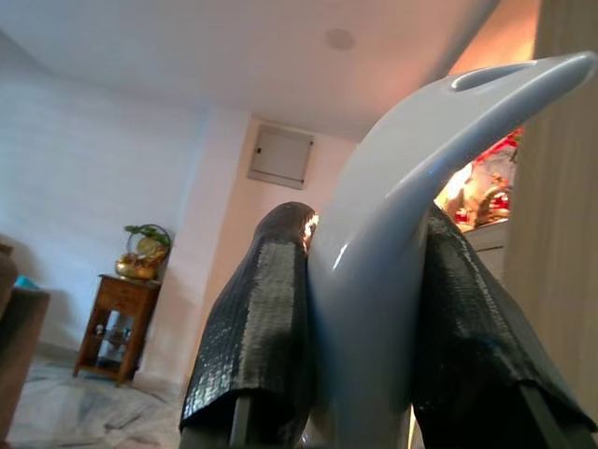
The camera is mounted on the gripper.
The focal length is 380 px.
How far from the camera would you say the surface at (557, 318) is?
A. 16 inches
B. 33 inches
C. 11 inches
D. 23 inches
B
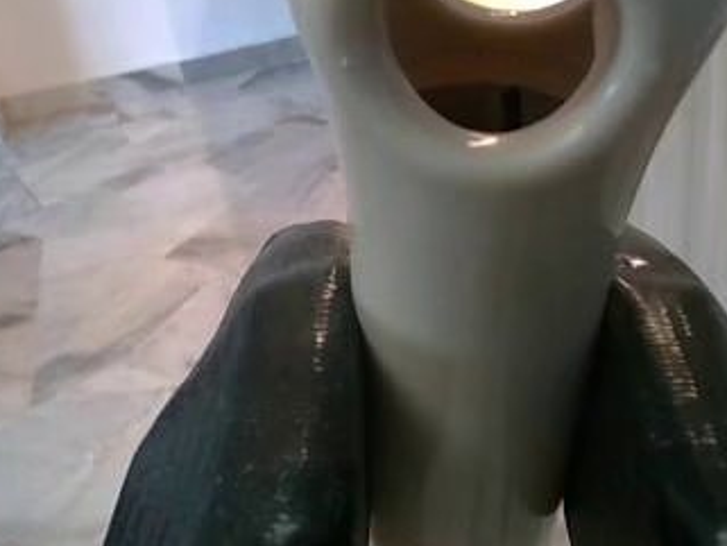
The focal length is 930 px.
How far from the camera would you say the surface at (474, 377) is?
3 inches
